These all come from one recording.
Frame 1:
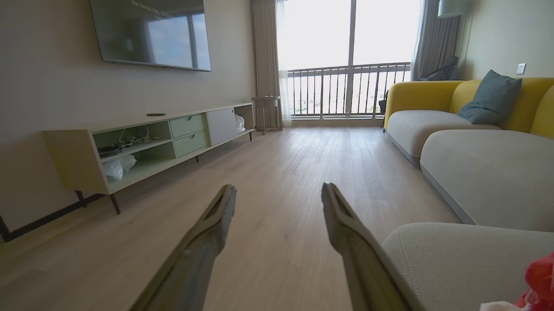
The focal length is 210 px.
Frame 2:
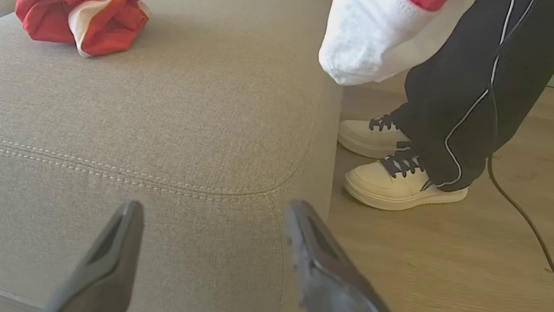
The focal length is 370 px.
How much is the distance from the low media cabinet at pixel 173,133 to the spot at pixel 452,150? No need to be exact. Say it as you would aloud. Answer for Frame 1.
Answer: Six feet.
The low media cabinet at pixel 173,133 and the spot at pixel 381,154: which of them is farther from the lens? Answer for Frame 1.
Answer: The spot at pixel 381,154.
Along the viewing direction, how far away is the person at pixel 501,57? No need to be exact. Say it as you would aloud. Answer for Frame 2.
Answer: Two feet.
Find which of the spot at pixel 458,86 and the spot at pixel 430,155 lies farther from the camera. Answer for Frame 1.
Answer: The spot at pixel 458,86.
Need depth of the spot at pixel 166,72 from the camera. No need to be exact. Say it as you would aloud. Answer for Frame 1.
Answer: Six feet.
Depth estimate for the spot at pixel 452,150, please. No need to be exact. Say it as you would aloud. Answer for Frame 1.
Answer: Three feet.
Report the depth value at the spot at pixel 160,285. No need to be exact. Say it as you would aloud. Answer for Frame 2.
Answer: One foot.
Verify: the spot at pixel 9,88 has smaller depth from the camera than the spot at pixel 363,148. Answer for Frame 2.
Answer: Yep.
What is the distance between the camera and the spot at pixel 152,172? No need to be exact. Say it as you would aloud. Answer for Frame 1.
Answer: Five feet.
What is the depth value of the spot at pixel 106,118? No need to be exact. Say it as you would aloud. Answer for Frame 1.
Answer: Five feet.
